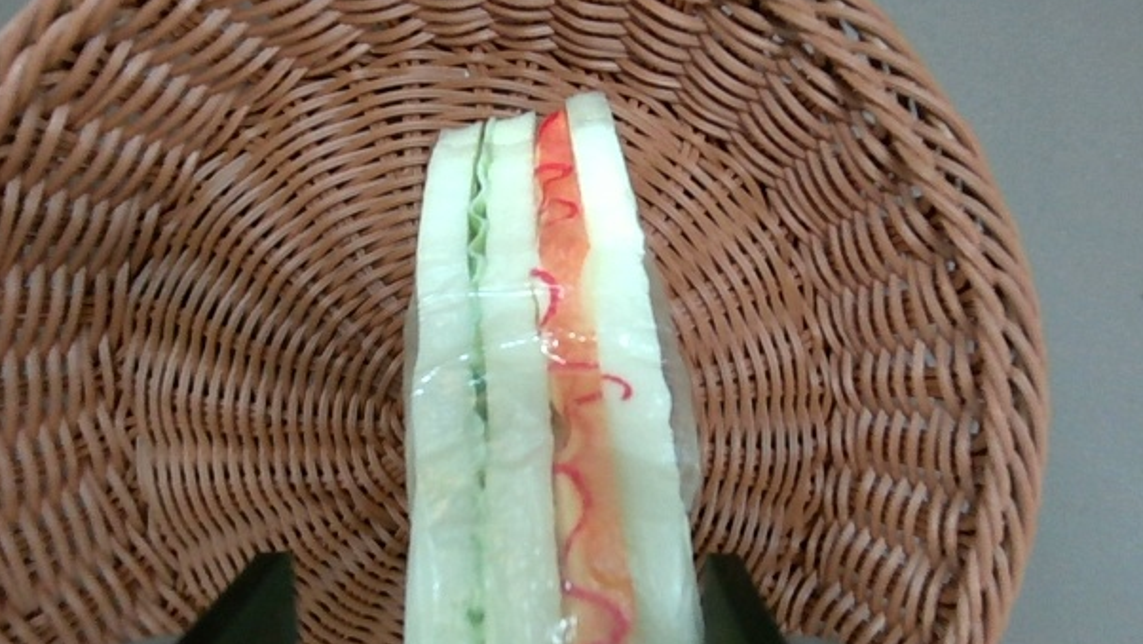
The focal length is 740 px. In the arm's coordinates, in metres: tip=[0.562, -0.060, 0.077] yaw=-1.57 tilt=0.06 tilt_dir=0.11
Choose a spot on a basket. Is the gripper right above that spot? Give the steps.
Basket: pixel (188, 143)
Where the gripper would land: (505, 570)
Error right in the image: about -0.093 m
Error up in the image: about 0.103 m
Image right, in the arm's axes = (cos(yaw), sin(yaw)) = (cos(-1.57), sin(-1.57)) = (0.001, -1.000)
Image up, in the arm's axes = (-sin(yaw), cos(yaw)) = (1.000, 0.001)
Move = error right * image right + error up * image up = -0.093 * (0.001, -1.000) + 0.103 * (1.000, 0.001) = (0.103, 0.093) m
Goal = tip + move = (0.562, -0.060) + (0.103, 0.093) = (0.665, 0.033) m
Length of the move = sqrt(0.103^2 + 0.093^2) = 0.139 m
Lined up (within 0.02 m)? 0.139 >= 0.02, so no
